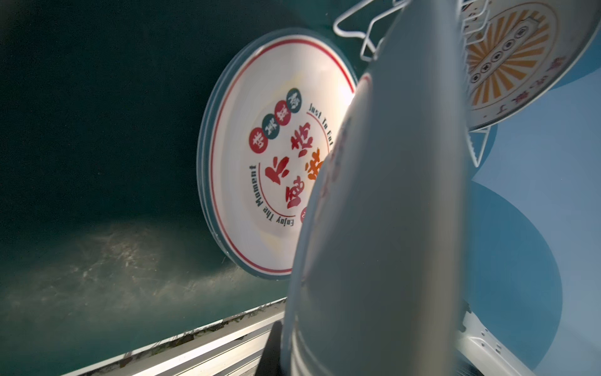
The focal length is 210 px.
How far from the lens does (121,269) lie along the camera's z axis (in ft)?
0.44

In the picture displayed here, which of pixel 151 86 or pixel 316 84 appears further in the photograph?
pixel 316 84

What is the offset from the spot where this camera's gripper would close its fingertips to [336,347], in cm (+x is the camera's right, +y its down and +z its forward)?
(1.6, -0.5, -1.9)

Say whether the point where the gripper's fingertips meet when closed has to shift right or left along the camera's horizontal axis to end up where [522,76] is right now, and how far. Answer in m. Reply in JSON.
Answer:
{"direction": "right", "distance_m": 0.274}

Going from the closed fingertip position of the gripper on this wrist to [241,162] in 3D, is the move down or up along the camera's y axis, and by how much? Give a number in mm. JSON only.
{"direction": "up", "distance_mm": 82}

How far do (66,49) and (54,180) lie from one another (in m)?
0.06

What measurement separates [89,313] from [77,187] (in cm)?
7.4

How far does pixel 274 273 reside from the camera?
0.20 metres

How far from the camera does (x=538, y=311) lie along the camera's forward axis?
0.56m

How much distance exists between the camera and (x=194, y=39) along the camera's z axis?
13.1 cm

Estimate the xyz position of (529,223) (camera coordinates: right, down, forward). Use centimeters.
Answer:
(63.5, 3.4, 56.9)

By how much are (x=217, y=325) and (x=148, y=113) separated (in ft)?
0.57

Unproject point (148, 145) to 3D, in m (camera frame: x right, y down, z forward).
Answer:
(-0.090, -0.036, 0.128)

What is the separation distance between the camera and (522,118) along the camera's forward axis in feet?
1.88

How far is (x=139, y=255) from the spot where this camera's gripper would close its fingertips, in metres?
0.12

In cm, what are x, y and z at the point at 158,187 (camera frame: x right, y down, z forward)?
(-9.0, -1.3, 13.7)

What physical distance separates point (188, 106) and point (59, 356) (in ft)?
0.53

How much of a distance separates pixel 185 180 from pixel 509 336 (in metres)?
0.90

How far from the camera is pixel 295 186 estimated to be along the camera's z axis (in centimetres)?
20.3

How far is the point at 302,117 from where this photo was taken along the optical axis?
18.8 cm

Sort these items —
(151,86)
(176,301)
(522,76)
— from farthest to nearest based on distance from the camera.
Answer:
(522,76) > (176,301) > (151,86)

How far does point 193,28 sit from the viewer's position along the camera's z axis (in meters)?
0.13

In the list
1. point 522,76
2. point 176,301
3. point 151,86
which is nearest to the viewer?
point 151,86

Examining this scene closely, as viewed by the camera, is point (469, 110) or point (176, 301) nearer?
point (176, 301)

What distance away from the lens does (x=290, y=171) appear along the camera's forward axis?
194 mm

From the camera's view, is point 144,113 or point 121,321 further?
point 121,321

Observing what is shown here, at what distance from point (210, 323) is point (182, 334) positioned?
0.93 inches
